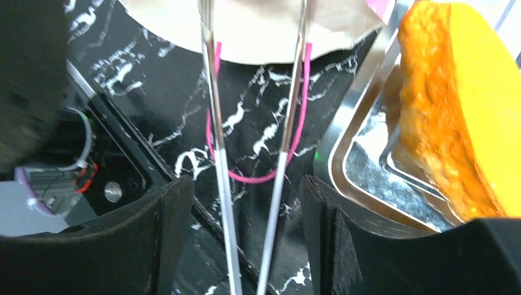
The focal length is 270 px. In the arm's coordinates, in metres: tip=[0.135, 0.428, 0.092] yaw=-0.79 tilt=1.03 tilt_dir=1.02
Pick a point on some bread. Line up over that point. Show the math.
Bread: pixel (460, 94)
Where the gripper would land: (279, 180)
Gap right in the image ≈ 0.104 m
Gap up in the image ≈ 0.039 m
Image right, in the arm's axes = (cos(yaw), sin(yaw)) = (cos(-0.79), sin(-0.79)) = (0.704, -0.710)
Image up, in the arm's axes = (-sin(yaw), cos(yaw)) = (0.710, 0.704)
Move = gap right × image right + gap up × image up = 0.104 × (0.704, -0.710) + 0.039 × (0.710, 0.704) = (0.101, -0.046) m
Goal = tip + move = (0.135, 0.428) + (0.101, -0.046) = (0.236, 0.382) m
Distance to move = √(0.101² + (-0.046)²) = 0.111 m
Lined up already (within 0.02 m)? 0.111 ≥ 0.02, so no
